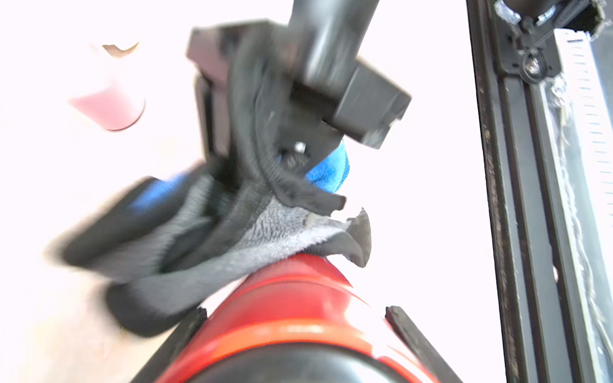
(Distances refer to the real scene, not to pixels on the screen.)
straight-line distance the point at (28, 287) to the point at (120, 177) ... 0.136 m
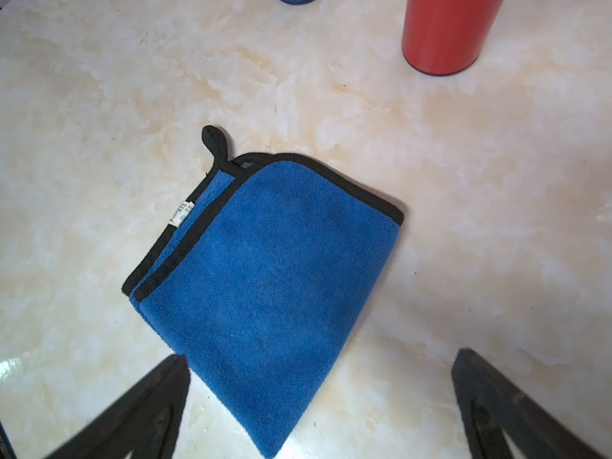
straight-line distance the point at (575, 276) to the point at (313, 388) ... 0.198 m
